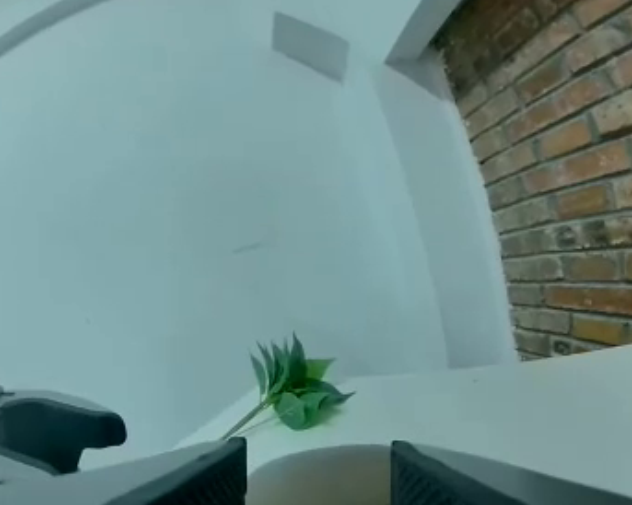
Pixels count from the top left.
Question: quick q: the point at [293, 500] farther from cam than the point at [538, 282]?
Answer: no

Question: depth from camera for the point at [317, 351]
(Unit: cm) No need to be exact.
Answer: 67 centimetres

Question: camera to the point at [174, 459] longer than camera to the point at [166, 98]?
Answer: no

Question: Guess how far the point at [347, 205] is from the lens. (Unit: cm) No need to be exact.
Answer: 73 centimetres

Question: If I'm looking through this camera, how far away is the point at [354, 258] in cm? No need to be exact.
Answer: 72 centimetres

